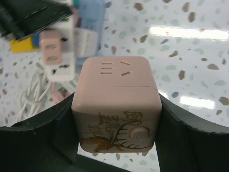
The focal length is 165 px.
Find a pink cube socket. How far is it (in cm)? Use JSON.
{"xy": [116, 92], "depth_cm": 10.3}
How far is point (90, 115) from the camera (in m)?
0.100
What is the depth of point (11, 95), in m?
0.518
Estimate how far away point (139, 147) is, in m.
0.118
